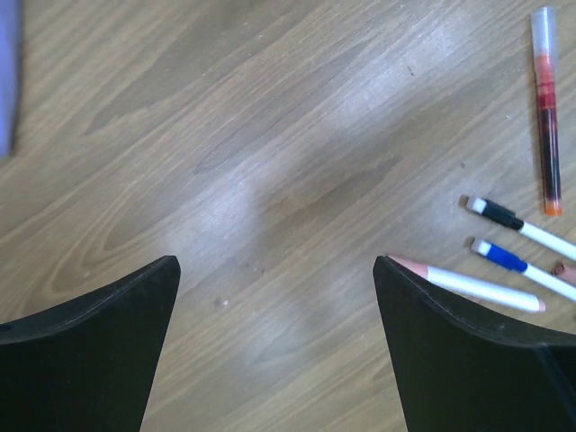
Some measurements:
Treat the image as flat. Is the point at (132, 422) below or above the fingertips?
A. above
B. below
B
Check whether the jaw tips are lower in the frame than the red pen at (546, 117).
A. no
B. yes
B
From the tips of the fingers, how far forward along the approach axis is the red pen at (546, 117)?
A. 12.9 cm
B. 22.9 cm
A
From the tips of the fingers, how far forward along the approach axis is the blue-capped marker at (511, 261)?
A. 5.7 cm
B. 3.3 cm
A
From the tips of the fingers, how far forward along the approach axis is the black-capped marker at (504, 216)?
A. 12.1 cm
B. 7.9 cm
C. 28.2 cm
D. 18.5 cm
B
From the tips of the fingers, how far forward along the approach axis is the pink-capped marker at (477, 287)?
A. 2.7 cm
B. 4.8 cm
B
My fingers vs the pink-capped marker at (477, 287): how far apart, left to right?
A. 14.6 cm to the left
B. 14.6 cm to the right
B
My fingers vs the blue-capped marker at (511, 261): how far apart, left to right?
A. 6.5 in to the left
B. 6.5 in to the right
B
